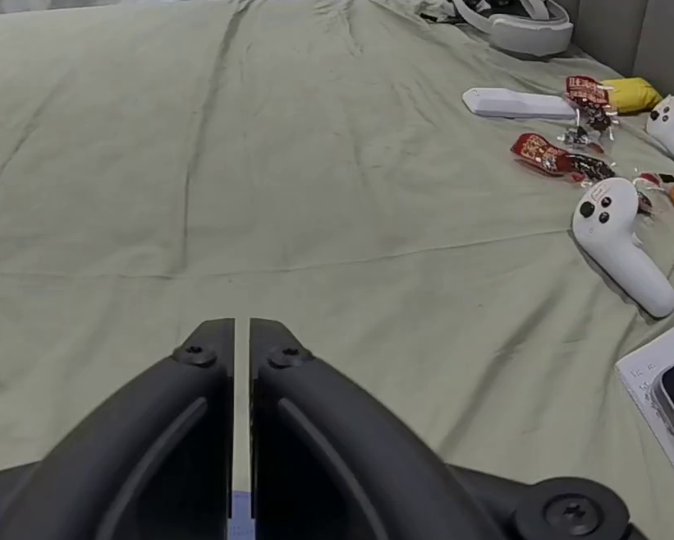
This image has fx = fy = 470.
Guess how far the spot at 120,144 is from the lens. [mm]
430
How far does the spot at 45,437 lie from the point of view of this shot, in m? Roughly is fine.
0.23
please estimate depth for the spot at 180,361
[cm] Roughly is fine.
9
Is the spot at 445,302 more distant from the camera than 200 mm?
yes
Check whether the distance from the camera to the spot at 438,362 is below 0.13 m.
no
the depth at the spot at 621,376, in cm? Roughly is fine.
30
